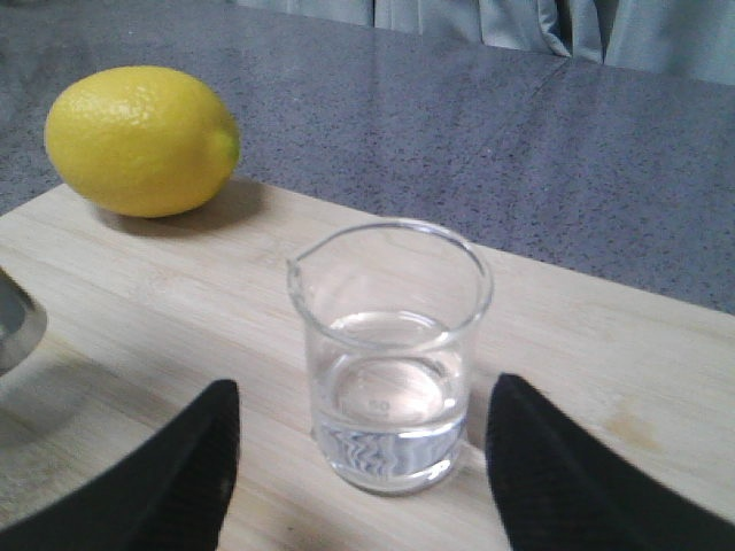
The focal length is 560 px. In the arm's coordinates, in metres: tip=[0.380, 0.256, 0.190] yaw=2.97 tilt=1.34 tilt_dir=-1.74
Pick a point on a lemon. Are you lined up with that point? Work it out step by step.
Lemon: at (141, 138)
Going straight down, the gripper lands at: (382, 545)
Error right in the image: about -0.088 m
Error up in the image: about 0.135 m
Image right, in the arm's axes = (cos(yaw), sin(yaw)) = (cos(2.97), sin(2.97)) = (-0.985, 0.171)
Image up, in the arm's axes = (-sin(yaw), cos(yaw)) = (-0.171, -0.985)
Move = error right * image right + error up * image up = -0.088 * (-0.985, 0.171) + 0.135 * (-0.171, -0.985) = (0.064, -0.148) m
New position = tip + move = (0.380, 0.256) + (0.064, -0.148) = (0.444, 0.108) m
Length of the move = sqrt(0.064^2 + (-0.148)^2) = 0.161 m
Lined up (within 0.02 m)? 0.161 >= 0.02, so no
